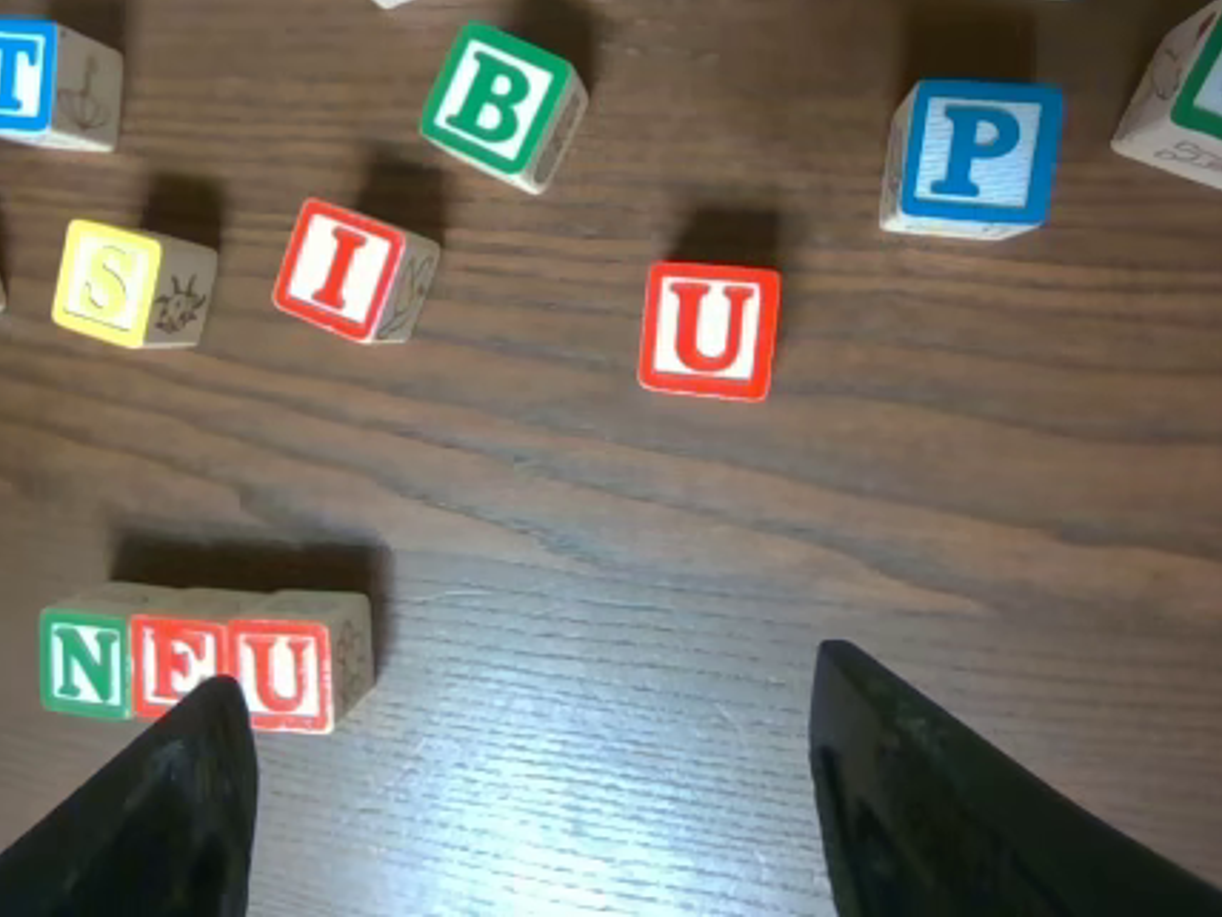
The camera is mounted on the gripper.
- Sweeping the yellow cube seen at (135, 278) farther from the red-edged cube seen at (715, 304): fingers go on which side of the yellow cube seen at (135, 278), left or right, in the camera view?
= right
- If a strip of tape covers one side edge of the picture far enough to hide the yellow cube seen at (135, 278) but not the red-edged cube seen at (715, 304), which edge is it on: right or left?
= left
